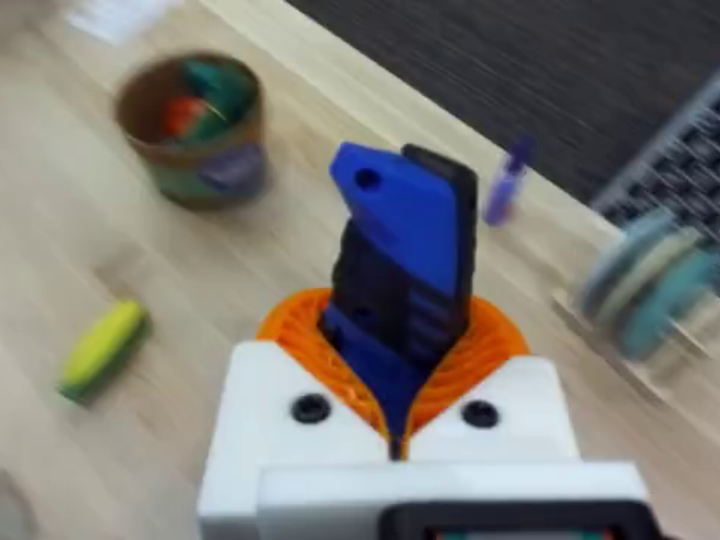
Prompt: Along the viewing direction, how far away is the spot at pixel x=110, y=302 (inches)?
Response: I'd estimate 20.2 inches.

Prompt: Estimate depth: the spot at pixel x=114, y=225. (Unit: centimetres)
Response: That's 55.7 centimetres.

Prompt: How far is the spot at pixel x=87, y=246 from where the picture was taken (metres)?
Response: Around 0.543 metres.

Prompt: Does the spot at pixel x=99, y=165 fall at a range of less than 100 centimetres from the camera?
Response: Yes.

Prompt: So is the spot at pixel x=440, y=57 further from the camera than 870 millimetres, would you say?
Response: Yes.

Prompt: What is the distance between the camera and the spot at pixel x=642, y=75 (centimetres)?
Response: Somewhere near 205.9 centimetres.

